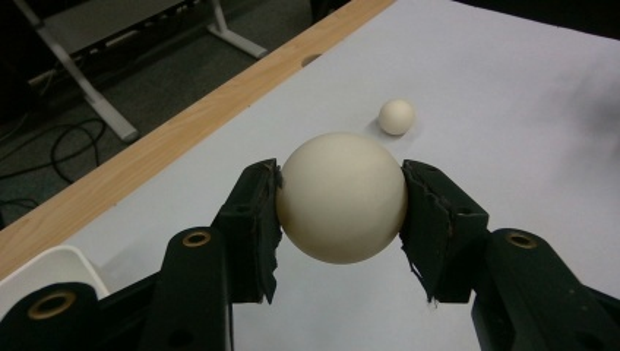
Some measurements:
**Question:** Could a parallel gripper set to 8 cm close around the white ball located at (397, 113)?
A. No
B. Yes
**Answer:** B

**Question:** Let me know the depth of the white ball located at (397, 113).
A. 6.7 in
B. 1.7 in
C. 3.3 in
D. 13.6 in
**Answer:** D

